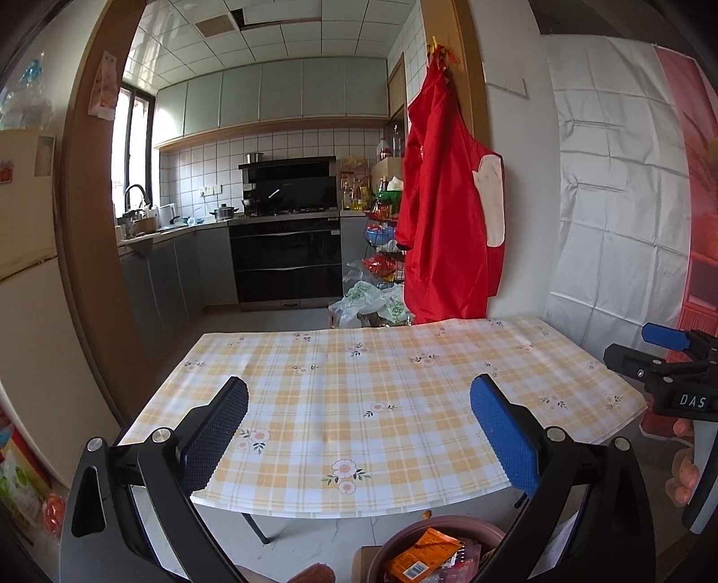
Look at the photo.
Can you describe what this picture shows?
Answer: A table with a yellow and white checked floral cover stands in front of a kitchen with grey cabinets, with a red garment hanging beside the opening and black gripper jaws in the foreground.
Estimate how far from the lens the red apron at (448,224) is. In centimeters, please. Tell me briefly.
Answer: Maybe 77.1 centimeters.
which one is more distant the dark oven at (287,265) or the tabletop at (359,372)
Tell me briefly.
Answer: The farther one is the dark oven.
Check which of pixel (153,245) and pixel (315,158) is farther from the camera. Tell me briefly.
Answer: The farther one is pixel (315,158).
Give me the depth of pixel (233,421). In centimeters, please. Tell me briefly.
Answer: Somewhere near 9.5 centimeters.
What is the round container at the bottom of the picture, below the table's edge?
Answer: A bin with wrappers in it
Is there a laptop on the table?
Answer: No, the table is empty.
